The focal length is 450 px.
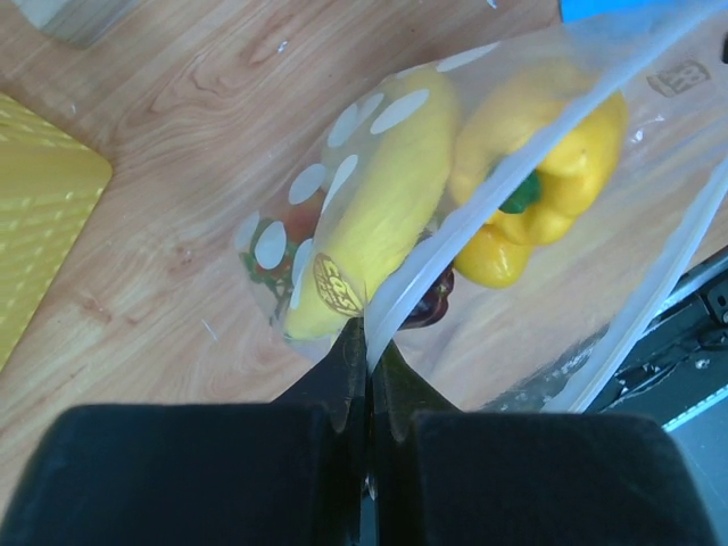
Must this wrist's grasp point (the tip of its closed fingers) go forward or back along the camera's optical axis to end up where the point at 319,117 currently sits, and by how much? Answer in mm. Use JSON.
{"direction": "forward", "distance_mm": 196}

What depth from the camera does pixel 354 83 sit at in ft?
1.118

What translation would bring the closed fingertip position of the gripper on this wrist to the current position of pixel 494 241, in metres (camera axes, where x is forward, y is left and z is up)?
(0.085, -0.066, 0.037)

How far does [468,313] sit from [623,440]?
369 mm

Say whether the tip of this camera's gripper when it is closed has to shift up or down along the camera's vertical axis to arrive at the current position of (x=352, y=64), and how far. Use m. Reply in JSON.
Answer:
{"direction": "up", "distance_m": 0.181}

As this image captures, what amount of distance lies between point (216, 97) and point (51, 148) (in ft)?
0.390

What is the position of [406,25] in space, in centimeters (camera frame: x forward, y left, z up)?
(33.2, -2.7, 19.0)

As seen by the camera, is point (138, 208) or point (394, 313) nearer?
point (394, 313)

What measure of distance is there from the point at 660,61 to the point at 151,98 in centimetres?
39.9

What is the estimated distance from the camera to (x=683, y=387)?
0.422m

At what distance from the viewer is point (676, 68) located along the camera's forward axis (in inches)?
13.83

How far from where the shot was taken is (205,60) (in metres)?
0.331

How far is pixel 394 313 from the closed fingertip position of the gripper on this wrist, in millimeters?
28

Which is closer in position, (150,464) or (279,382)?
(150,464)

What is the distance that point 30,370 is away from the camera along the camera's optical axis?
0.385 m

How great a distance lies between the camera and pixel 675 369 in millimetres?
417

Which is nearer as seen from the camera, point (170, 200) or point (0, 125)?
point (0, 125)

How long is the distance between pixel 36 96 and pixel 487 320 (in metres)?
0.401

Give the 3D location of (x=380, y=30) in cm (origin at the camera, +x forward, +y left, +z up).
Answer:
(33.2, -0.7, 18.6)

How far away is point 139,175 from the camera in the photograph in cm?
34.9

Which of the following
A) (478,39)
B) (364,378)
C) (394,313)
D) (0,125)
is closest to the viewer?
(364,378)

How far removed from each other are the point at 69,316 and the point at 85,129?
15.7 centimetres

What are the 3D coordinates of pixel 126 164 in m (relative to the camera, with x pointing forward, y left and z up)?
(0.346, 0.192, 0.089)

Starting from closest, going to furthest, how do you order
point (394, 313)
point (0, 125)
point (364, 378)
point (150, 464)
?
point (150, 464) < point (364, 378) < point (394, 313) < point (0, 125)

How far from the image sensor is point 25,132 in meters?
0.263

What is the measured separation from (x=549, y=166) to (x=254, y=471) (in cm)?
17.8

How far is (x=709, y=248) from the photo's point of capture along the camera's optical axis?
1.288 ft
